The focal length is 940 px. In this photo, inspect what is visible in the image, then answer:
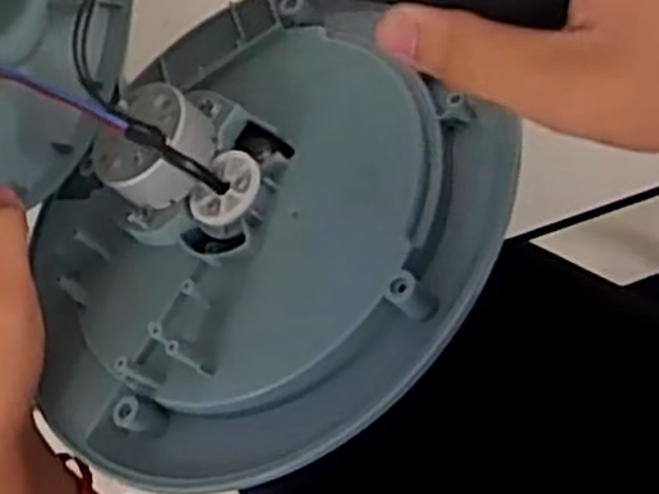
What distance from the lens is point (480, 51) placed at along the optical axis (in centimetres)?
26.3

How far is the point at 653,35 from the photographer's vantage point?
24.5cm

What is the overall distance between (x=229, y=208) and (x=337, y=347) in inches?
3.15

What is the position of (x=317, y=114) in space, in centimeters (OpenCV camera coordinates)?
(-0.5, -5.5, 39.6)

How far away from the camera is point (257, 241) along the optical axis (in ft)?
1.242

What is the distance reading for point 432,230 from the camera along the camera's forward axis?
1.143ft

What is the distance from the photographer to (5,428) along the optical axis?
374mm

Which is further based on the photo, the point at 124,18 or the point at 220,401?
the point at 124,18

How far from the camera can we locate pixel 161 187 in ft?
1.295

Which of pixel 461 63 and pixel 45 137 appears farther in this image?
pixel 45 137

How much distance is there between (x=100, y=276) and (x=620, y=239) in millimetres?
845

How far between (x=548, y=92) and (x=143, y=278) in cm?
21.2

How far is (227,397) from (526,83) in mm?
169

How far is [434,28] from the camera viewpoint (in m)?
0.268

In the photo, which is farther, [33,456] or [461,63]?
[33,456]

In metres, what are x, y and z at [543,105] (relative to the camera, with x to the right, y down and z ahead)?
(0.059, -0.039, 0.262)

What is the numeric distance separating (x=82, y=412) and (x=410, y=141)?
0.571 ft

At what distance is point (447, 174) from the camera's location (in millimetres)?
358

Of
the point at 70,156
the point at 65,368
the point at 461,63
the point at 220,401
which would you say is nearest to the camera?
the point at 461,63

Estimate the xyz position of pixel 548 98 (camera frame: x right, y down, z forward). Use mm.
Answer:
(61, -41, 261)

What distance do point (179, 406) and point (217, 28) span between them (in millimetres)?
198

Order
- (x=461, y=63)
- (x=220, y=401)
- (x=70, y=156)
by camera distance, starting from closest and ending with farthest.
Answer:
1. (x=461, y=63)
2. (x=220, y=401)
3. (x=70, y=156)

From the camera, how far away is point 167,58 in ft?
1.547
